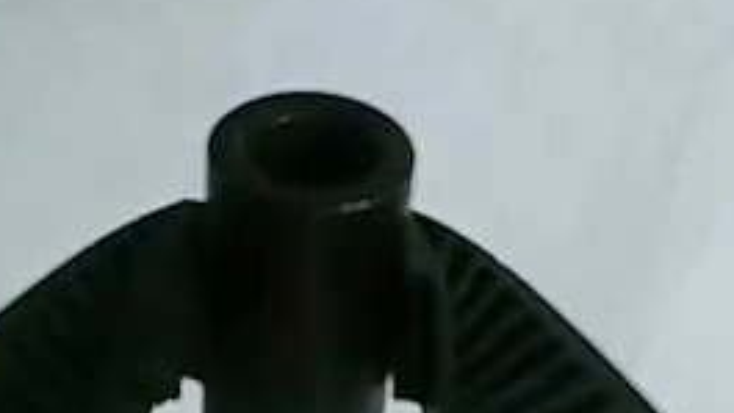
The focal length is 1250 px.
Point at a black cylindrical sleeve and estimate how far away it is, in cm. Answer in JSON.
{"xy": [308, 322], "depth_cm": 12.3}
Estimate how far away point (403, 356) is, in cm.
12.9
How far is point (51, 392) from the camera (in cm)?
10.3
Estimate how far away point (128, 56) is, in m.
0.208
